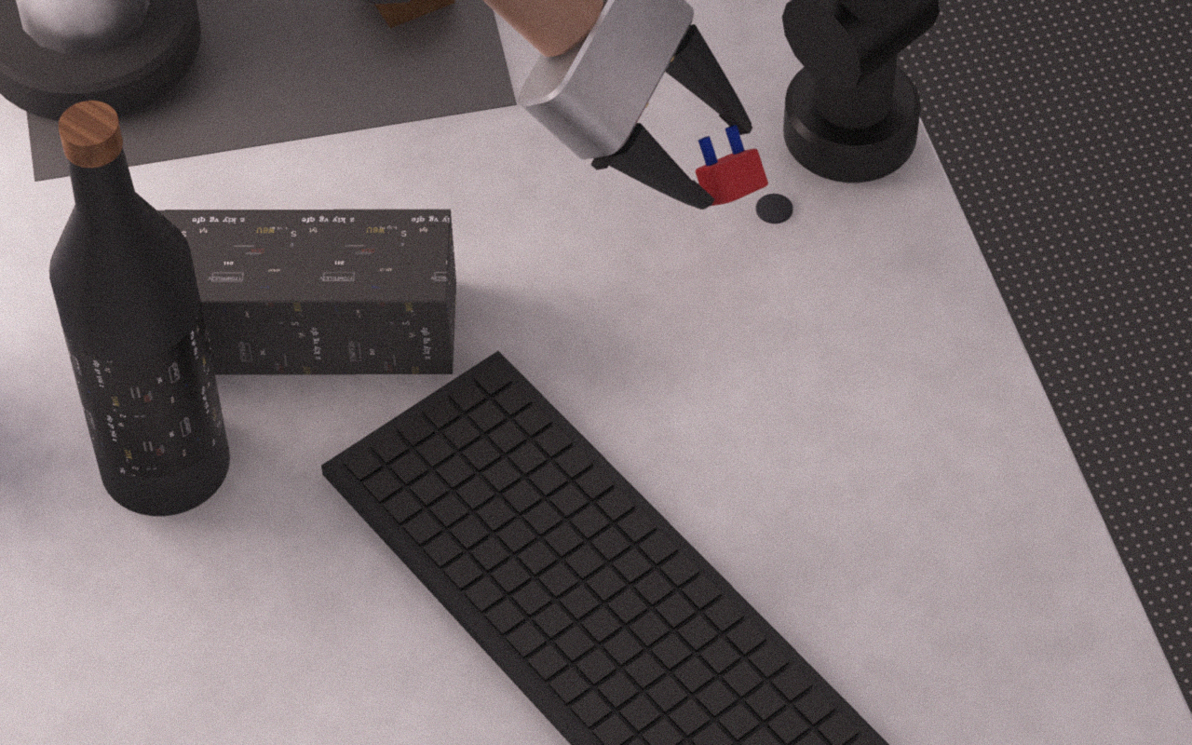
<question>How far into the scene is the box at (325, 290), counting from the camera?
1. 1.71 m
2. 7.17 m
3. 3.51 m</question>
<answer>1</answer>
<question>How far does the camera sit from the bottle at (135, 331)?
1. 2.59 m
2. 1.57 m
3. 4.27 m</question>
<answer>2</answer>
<question>Estimate how far the box at (325, 290) lies from the bottle at (135, 331) in the physical scene.
1. 0.72 m
2. 0.17 m
3. 0.35 m</question>
<answer>2</answer>
<question>What's the length of the vector from the plug at (730, 169) to the coin at (774, 209)?
1. 0.06 m
2. 0.36 m
3. 0.20 m
4. 0.11 m</question>
<answer>4</answer>
<question>The coin at (774, 209) — depth?
1. 1.84 m
2. 3.59 m
3. 0.94 m</question>
<answer>1</answer>
<question>How much distance separates the camera from the spot at pixel (851, 724)?
1. 0.38 m
2. 3.33 m
3. 0.78 m
4. 1.61 m</question>
<answer>4</answer>
<question>how far apart the spot at pixel (166, 433) and the spot at pixel (768, 714)
1. 0.14 m
2. 0.22 m
3. 0.60 m
4. 0.37 m</question>
<answer>4</answer>
<question>What distance separates the plug at (730, 169) from the camera?
1. 0.92 m
2. 1.74 m</question>
<answer>2</answer>
